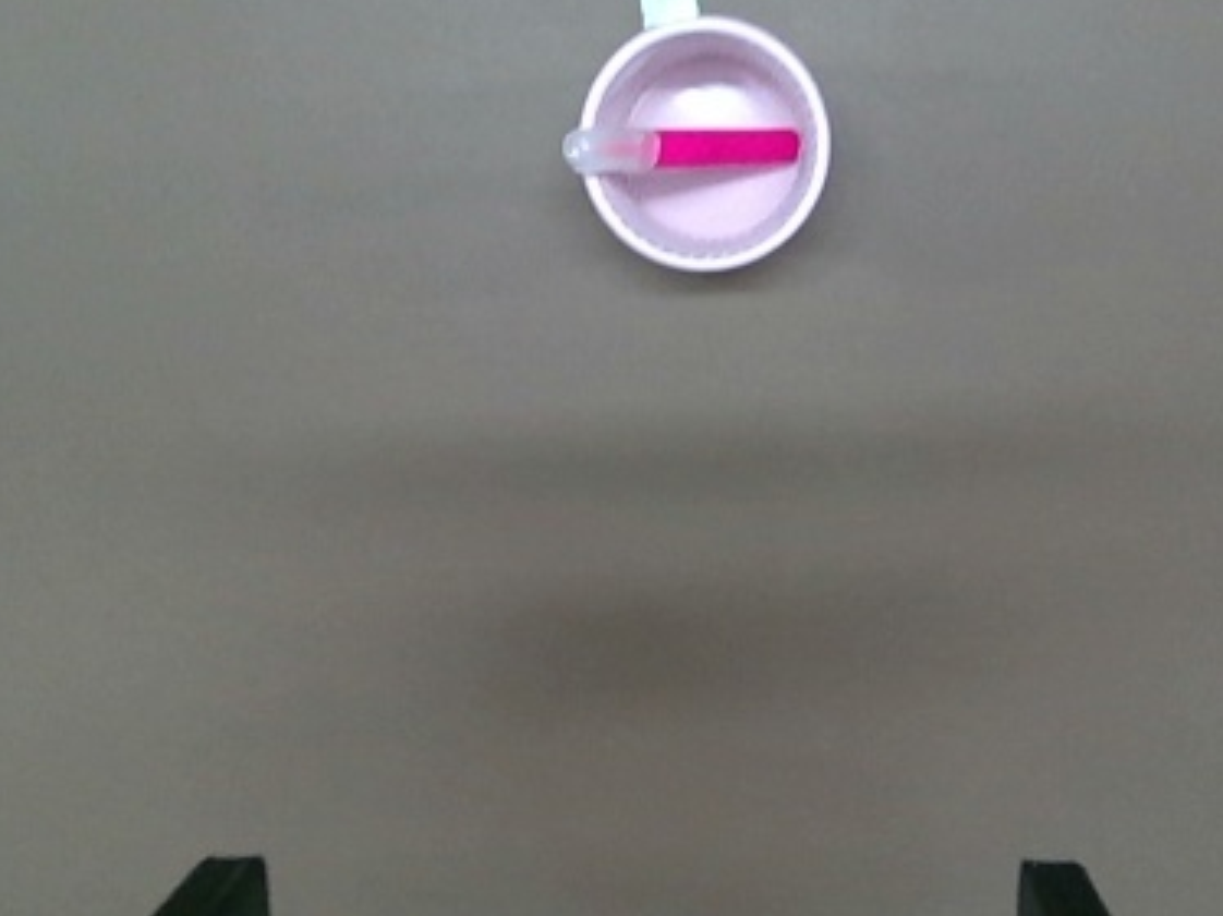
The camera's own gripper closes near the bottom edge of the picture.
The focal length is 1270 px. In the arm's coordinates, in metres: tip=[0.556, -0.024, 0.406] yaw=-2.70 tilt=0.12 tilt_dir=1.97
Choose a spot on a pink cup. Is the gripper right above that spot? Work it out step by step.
Pink cup: pixel (707, 70)
Going straight down, the gripper lands at: (710, 361)
Offset right in the image ≈ 0.002 m
Offset up in the image ≈ 0.124 m
Image right, in the arm's axes = (cos(yaw), sin(yaw)) = (cos(-2.70), sin(-2.70)) = (-0.904, -0.427)
Image up, in the arm's axes = (-sin(yaw), cos(yaw)) = (0.427, -0.904)
Move = offset right × image right + offset up × image up = 0.002 × (-0.904, -0.427) + 0.124 × (0.427, -0.904) = (0.051, -0.113) m
Target = tip + move = (0.556, -0.024) + (0.051, -0.113) = (0.607, -0.137) m
Distance to move = √(0.051² + (-0.113)²) = 0.124 m
Lined up (within 0.02 m)? 0.124 ≥ 0.02, so no
